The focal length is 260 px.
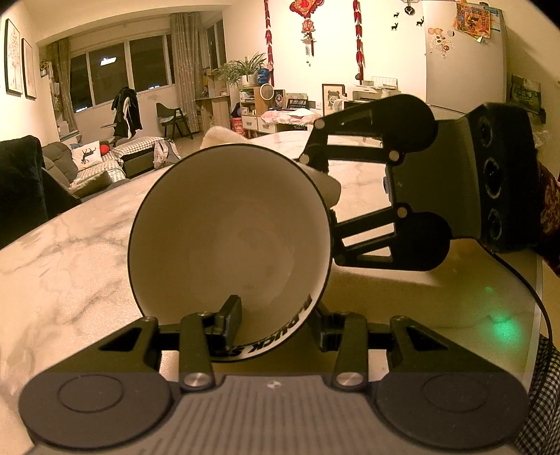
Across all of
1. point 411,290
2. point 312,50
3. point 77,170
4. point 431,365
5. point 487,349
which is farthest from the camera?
point 312,50

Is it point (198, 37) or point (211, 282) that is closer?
point (211, 282)

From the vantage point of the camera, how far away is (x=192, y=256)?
0.523 feet

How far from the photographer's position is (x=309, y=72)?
3153mm

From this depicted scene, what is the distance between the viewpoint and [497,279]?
19.5cm

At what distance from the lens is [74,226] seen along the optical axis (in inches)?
13.18

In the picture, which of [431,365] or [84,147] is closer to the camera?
[431,365]

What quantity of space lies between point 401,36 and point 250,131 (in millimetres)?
2968

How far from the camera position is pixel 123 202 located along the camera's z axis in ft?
1.294

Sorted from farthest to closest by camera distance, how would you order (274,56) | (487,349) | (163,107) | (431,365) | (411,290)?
(163,107) > (274,56) > (411,290) > (487,349) > (431,365)

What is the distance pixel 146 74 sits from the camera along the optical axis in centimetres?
451.8

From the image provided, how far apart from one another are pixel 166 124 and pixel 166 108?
378 mm

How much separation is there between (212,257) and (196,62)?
267.19 inches

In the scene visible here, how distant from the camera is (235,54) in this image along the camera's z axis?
4215 millimetres

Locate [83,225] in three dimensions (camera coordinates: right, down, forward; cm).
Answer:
(-30.0, -3.0, 33.6)

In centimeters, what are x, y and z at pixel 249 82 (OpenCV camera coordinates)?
(-41.7, -278.8, 390.1)

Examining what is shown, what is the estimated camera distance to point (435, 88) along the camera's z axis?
4.820 ft

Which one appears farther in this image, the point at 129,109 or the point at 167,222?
the point at 129,109

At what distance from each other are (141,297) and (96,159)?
349.7 centimetres

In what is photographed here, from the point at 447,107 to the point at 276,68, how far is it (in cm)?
307.8

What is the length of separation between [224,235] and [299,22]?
4.159 metres

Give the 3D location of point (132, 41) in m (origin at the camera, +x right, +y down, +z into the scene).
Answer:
(-3.127, -4.510, 3.874)

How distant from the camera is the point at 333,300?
0.206 m
